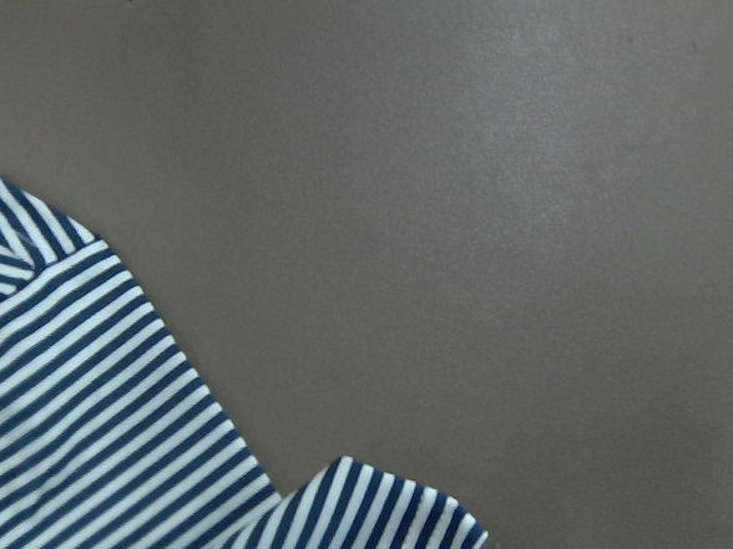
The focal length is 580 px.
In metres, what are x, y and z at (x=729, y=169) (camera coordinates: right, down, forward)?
(0.116, -0.034, 0.182)

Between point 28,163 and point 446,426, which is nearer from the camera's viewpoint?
point 446,426

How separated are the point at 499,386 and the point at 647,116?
0.101 metres

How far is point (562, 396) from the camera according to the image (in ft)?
0.563

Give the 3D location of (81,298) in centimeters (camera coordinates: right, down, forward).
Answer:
(-8.6, 0.7, 17.7)

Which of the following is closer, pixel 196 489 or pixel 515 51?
pixel 196 489

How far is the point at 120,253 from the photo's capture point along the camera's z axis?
18.6cm

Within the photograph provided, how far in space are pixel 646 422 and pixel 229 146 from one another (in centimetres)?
15.6

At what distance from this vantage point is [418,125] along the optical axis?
18.9 cm

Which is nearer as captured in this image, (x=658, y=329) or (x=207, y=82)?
(x=658, y=329)

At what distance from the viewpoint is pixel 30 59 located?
7.84 inches

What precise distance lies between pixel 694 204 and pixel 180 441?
17.5cm

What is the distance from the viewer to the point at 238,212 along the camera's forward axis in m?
0.186

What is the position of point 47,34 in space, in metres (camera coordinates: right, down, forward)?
(-0.109, -0.083, 0.201)

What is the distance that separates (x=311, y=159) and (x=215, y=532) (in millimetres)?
117

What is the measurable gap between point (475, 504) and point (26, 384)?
0.136m

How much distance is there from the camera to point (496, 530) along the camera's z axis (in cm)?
16.6

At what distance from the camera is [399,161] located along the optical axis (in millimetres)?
187

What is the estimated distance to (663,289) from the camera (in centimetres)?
17.6

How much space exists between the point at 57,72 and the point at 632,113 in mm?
192

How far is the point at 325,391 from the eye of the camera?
0.575ft
